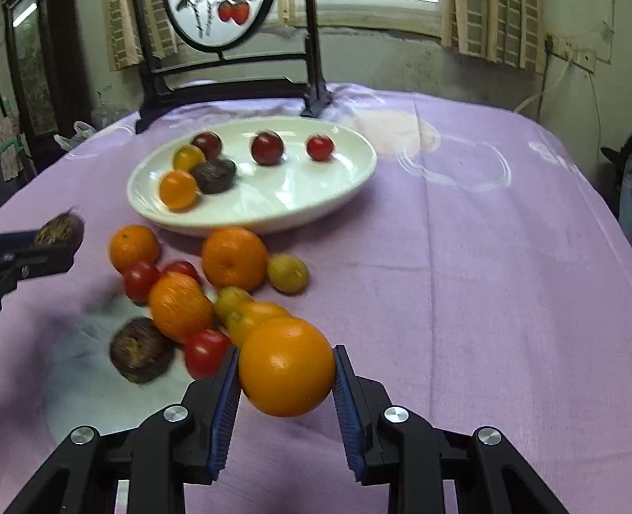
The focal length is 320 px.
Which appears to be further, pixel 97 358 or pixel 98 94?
pixel 98 94

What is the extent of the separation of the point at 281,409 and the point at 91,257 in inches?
10.28

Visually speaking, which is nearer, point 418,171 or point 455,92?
point 418,171

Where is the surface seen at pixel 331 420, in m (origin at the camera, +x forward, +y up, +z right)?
(0.149, -0.084, 0.010)

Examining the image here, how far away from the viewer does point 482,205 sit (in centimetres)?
28.3

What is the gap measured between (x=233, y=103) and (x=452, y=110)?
405 millimetres

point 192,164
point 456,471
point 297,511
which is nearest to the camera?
point 456,471

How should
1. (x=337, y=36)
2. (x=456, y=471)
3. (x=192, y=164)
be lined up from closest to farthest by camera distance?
(x=456, y=471) < (x=192, y=164) < (x=337, y=36)

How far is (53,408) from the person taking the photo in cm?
13.8

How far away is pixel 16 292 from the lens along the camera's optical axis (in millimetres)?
216

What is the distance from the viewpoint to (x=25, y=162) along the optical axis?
121.0 centimetres

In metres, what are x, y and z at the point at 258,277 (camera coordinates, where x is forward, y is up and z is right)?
(0.206, -0.013, -0.038)

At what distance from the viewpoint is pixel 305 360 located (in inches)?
3.82

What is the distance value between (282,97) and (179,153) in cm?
26.3

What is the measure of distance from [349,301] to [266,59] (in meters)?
0.447

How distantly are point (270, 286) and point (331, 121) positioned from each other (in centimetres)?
33.4

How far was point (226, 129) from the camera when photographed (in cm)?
39.1

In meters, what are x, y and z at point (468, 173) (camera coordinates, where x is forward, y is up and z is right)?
(0.326, 0.096, 0.176)

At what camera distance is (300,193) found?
0.973 ft

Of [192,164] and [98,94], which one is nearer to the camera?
[192,164]

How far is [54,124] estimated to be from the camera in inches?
43.72

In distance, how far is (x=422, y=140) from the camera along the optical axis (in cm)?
38.3

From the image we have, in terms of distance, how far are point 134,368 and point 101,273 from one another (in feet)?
0.417
